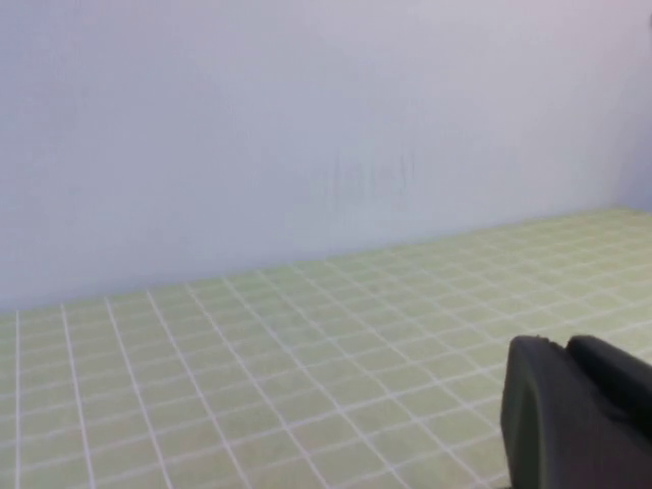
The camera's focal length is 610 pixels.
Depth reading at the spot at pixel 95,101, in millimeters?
667 mm
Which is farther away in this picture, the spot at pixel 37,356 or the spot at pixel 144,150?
the spot at pixel 144,150
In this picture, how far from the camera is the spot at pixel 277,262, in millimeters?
833 mm
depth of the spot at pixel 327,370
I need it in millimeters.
571 mm
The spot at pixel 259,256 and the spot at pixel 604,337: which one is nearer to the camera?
the spot at pixel 604,337
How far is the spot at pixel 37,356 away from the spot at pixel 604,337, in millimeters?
562 mm
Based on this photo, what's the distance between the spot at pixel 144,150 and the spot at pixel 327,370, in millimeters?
337 mm
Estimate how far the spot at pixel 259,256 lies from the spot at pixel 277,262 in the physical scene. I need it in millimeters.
28 mm
